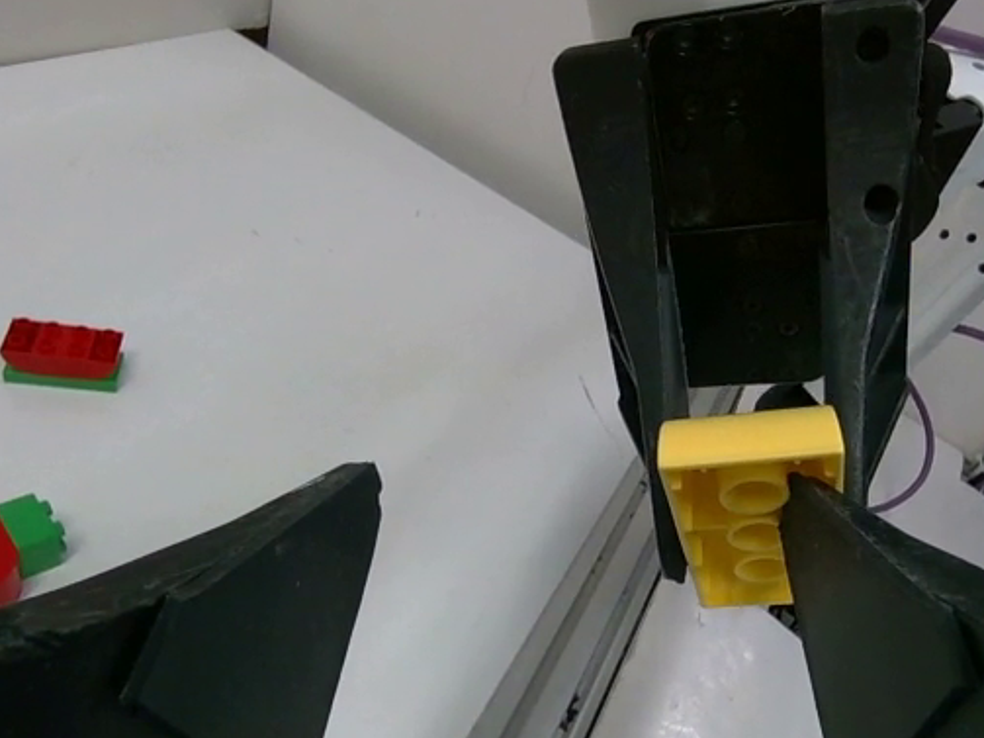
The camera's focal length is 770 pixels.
**To make space for a caption beside the yellow brick at pixel (x=726, y=466), away from the small red rectangular plastic brick at pixel (x=47, y=349), should the image be padded on the left or right edge?**
right

**If the yellow brick at pixel (x=726, y=466) is dragged toward the small green brick at pixel (x=26, y=515), which side of the yellow brick at pixel (x=726, y=466) trails, right or left?**
right

**Which is safer from a crop that removes the bottom part of the photo, the small red rectangular plastic brick at pixel (x=47, y=349) or the yellow brick at pixel (x=726, y=466)?**
the small red rectangular plastic brick

**Would turning the camera left reduce the error in centring the small green brick at pixel (x=26, y=515)?**
yes

